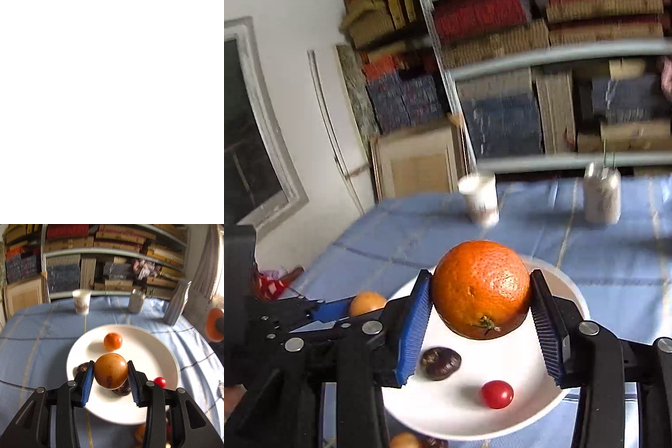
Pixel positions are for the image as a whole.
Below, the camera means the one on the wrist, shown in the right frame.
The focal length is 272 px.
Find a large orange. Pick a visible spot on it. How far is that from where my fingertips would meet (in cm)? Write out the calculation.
Where the fingertips would meet: at (484, 283), depth ≈ 12.9 cm
Large orange: at (482, 288), depth ≈ 10.2 cm
Ahead = object depth - fingertip depth = 10.2 - 12.9 = -2.7 cm
Right of the fingertips ≈ -0.1 cm
Down from the fingertips ≈ -0.5 cm
Straight-line distance = √(ahead² + right² + down²) = √((-2.7)² + (-0.1)² + (-0.5)²) = 2.7 cm
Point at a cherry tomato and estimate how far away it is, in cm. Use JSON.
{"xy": [496, 393], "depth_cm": 20.3}
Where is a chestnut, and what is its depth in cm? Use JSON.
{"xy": [441, 363], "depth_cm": 25.0}
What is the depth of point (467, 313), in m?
0.10
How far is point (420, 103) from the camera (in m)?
1.48
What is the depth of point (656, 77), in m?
0.93
